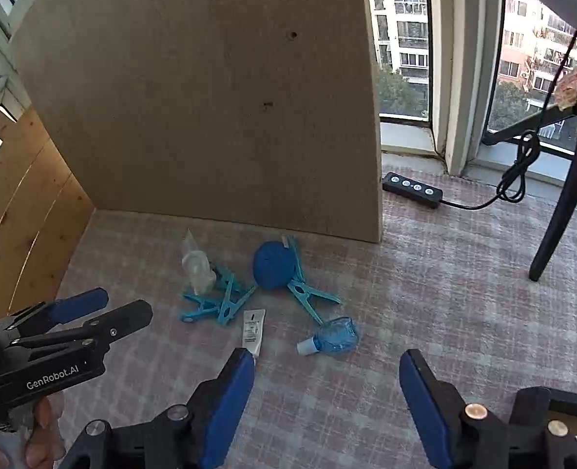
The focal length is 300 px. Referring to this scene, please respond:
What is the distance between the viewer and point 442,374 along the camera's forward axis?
22.0 centimetres

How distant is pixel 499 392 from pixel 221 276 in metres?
0.309

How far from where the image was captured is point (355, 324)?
0.265 meters

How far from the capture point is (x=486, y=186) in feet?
0.936

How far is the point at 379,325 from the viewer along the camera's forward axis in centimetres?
25.9

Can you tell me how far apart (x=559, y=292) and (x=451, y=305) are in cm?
13.5

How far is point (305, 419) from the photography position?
0.748 ft

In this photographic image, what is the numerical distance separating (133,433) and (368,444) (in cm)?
22.3

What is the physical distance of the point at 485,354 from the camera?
216 mm

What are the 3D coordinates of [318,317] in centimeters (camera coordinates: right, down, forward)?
(2.8, 7.7, 26.9)

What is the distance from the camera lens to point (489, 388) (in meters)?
0.198

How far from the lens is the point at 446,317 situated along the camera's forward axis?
24.4 centimetres

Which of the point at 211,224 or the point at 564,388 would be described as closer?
the point at 564,388

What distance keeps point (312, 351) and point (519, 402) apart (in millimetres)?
196

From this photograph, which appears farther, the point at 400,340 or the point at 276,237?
the point at 276,237

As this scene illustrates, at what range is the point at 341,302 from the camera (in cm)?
27.8

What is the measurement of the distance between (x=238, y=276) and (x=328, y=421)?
17.9cm

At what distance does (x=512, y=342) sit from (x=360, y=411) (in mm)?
162

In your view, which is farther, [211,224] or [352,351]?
[211,224]

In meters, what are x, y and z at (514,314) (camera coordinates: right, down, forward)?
(0.220, 0.071, 0.224)

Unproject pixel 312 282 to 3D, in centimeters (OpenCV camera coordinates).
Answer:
(2.4, 4.8, 29.7)
